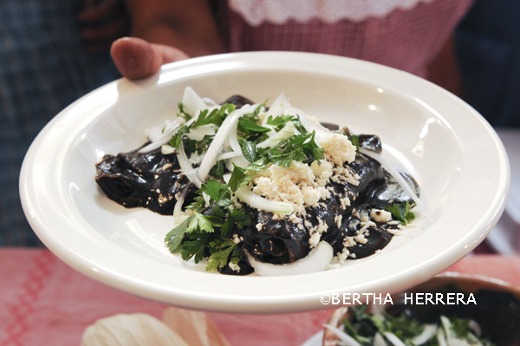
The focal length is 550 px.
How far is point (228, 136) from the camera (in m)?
0.329
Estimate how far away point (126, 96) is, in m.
0.375
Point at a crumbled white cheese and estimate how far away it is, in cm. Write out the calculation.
Location: (290, 186)
Edge pixels: (253, 179), (329, 193)
Apparent span = sqrt((329 - 253)^2 + (193 - 179)^2) = 77 px
Real span: about 4.1 cm
Distance = focal length * real span / apparent span = 550 * 4.1 / 77 = 29.3 cm
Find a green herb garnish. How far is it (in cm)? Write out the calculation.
Location: (401, 212)
Edge pixels: (386, 205), (414, 218)
Apparent span = sqrt((414 - 386)^2 + (218 - 205)^2) = 31 px
Real span: about 1.7 cm
Distance = focal length * real span / apparent span = 550 * 1.7 / 31 = 30.2 cm
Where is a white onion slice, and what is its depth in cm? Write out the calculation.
Location: (297, 266)
Edge pixels: (255, 270), (333, 256)
Apparent span = sqrt((333 - 255)^2 + (270 - 256)^2) = 79 px
Real span: about 4.0 cm
Distance = focal length * real span / apparent span = 550 * 4.0 / 79 = 27.8 cm
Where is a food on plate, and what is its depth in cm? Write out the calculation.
Location: (262, 186)
Edge pixels: (100, 163), (412, 212)
Apparent span = sqrt((412 - 100)^2 + (212 - 163)^2) = 316 px
Real span: about 17.6 cm
Distance = focal length * real span / apparent span = 550 * 17.6 / 316 = 30.6 cm
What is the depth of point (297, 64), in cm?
41.4
